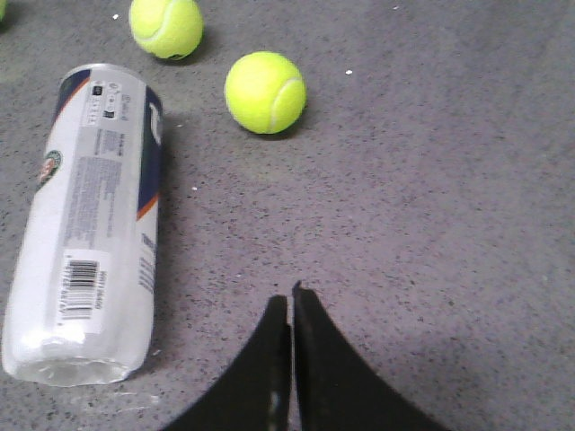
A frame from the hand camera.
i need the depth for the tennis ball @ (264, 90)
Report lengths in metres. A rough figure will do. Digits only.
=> 0.35
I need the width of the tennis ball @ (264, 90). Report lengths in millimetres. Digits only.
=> 66
